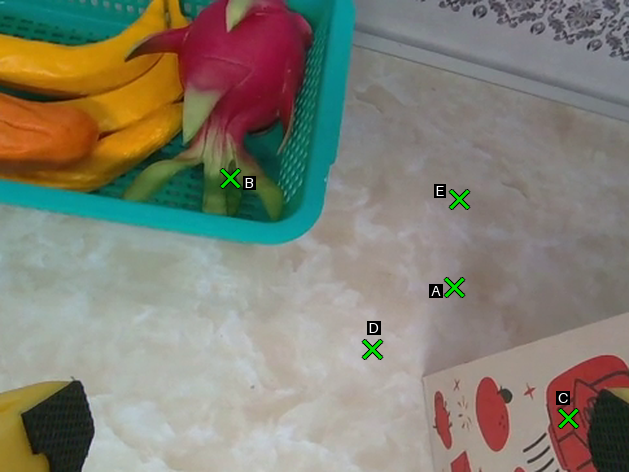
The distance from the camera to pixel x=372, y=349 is 39.0cm.
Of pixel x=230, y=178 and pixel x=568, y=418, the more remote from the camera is pixel x=230, y=178.
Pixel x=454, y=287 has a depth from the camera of 41.7cm.
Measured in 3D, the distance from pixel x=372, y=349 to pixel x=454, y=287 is 8.8cm.
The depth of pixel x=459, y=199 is 44.9cm.
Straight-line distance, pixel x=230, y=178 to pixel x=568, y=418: 28.0cm.
